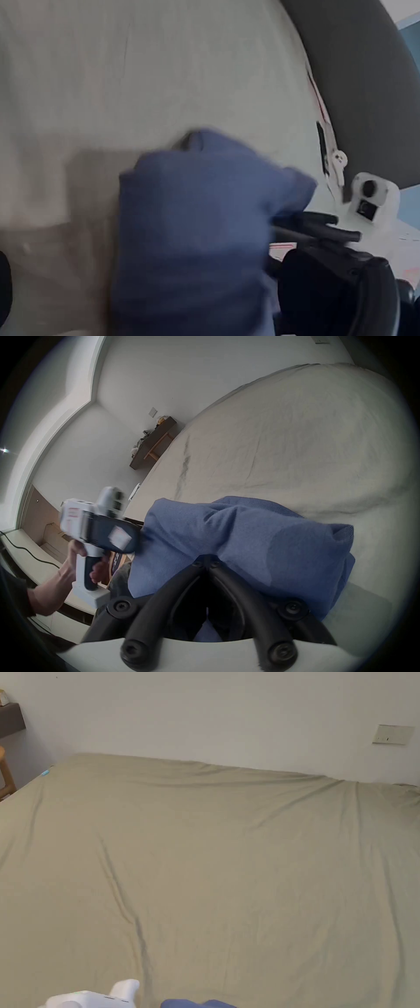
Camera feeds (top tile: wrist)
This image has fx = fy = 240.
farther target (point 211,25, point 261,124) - point 261,124
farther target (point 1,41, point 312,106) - point 312,106
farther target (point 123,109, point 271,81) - point 271,81
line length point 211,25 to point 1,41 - 0.249m
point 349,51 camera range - 0.936m
